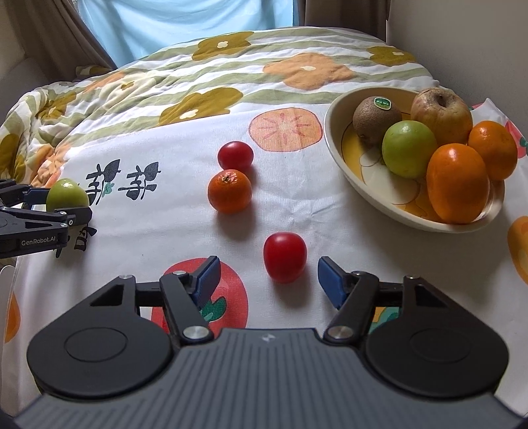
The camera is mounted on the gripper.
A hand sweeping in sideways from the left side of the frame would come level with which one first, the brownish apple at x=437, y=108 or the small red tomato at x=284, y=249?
the small red tomato
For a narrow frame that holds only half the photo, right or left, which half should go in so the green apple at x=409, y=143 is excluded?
left
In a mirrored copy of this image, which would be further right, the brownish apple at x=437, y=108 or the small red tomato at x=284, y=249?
the small red tomato
